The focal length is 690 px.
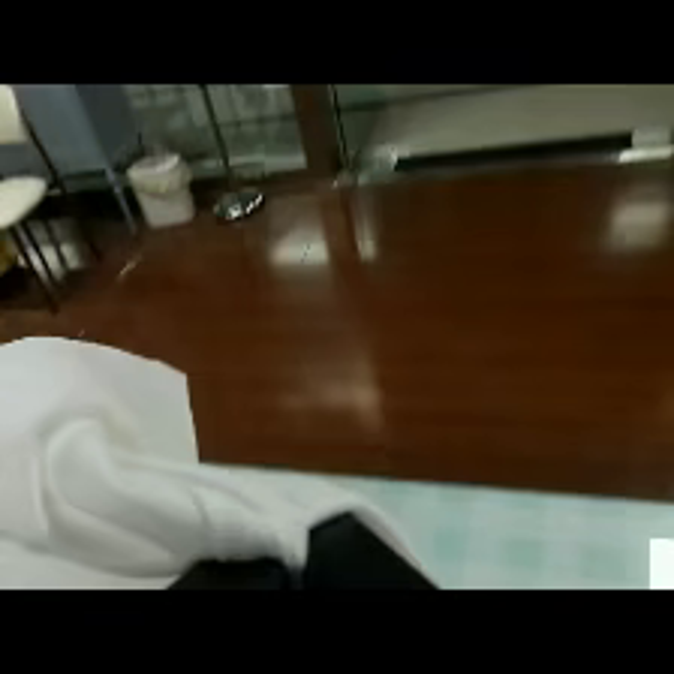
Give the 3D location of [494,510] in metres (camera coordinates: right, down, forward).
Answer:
(0.226, 0.151, 0.772)

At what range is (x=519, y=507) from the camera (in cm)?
76.8

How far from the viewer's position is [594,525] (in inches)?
28.89

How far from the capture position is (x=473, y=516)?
2.530 feet

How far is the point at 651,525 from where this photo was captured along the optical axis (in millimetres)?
720

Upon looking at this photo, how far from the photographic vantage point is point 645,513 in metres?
0.732

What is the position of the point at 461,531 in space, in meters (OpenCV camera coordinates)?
(0.186, 0.172, 0.760)

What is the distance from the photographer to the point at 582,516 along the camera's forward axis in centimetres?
74.4

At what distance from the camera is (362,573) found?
139 mm

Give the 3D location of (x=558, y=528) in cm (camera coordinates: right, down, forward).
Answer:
(28.4, 16.4, 73.9)

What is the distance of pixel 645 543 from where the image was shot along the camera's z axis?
708 mm

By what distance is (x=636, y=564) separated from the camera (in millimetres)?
693
